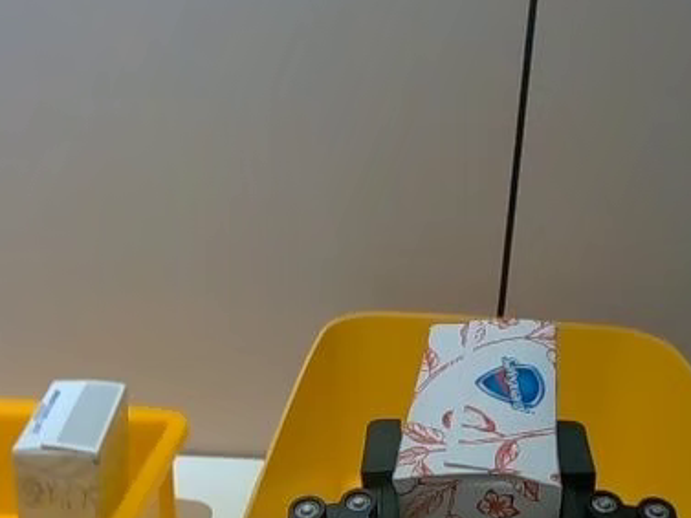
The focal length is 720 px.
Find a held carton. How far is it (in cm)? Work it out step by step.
Pixel: (482, 443)
Edge pixels: (396, 460), (557, 456)
Span in pixels = √((557 − 396)² + (460 − 456)²) = 161 px
Physical span ≈ 3.4 cm
Depth = focal length × physical span ÷ span in pixels = 720 × 3.4 ÷ 161 = 15.2 cm
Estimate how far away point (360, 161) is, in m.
0.41
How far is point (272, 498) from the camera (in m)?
0.28
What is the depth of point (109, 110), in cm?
39.7
